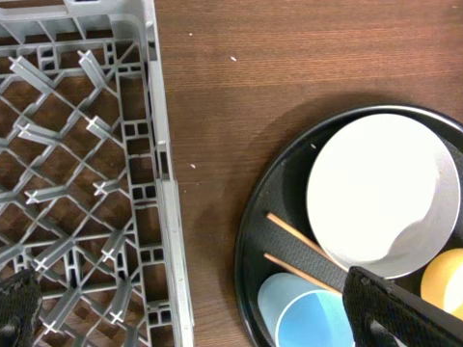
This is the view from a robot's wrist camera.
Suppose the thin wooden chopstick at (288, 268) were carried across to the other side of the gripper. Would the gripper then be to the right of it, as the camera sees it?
Yes
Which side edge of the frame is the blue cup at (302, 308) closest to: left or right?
Right
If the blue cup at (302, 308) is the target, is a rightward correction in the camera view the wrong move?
No
